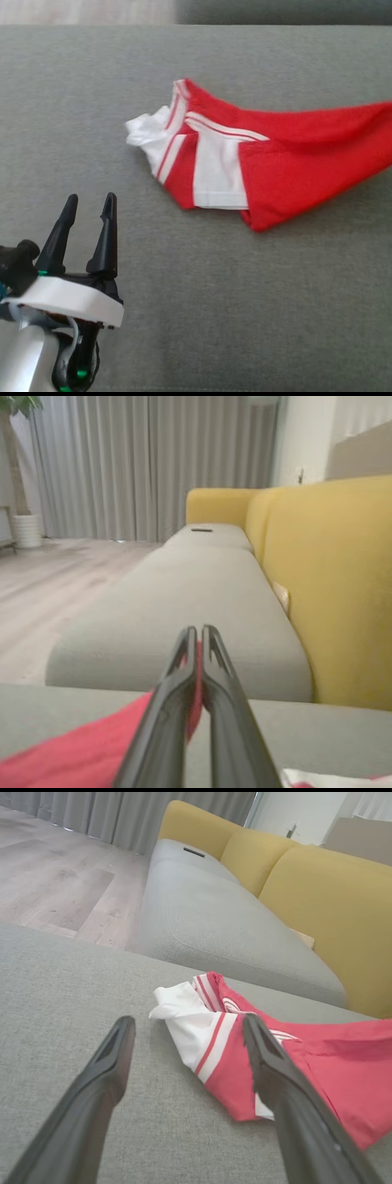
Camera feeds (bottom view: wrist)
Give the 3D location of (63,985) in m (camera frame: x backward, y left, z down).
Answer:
(-0.275, 0.136, -0.002)

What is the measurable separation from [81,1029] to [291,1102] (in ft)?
0.678

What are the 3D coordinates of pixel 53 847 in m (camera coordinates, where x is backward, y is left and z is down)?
(-2.200, 1.151, -1.140)

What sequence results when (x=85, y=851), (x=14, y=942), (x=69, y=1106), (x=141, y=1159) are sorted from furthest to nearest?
(x=85, y=851), (x=14, y=942), (x=141, y=1159), (x=69, y=1106)

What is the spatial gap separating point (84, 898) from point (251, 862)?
1082mm

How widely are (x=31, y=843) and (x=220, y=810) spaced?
218.4cm

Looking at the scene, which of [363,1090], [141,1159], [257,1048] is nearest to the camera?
[257,1048]

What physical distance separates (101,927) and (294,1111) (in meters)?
1.353

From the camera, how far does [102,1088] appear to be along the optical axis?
7.3cm

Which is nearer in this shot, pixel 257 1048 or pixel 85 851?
pixel 257 1048

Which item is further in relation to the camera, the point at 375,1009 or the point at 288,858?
the point at 288,858

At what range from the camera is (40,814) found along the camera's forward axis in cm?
301.4

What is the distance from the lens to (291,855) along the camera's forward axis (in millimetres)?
1427

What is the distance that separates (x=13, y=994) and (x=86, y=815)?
361.5 cm

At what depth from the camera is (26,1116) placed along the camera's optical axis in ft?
0.527

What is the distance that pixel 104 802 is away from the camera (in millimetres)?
3049

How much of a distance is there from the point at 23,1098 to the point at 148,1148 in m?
0.087

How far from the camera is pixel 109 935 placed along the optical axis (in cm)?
125.6

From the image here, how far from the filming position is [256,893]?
167.7 cm

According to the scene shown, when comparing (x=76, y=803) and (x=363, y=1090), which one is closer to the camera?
(x=363, y=1090)

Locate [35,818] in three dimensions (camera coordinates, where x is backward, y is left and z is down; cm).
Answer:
(-301.1, 178.6, -190.6)

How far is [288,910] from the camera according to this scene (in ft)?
4.201

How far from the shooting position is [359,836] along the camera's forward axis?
1.437m
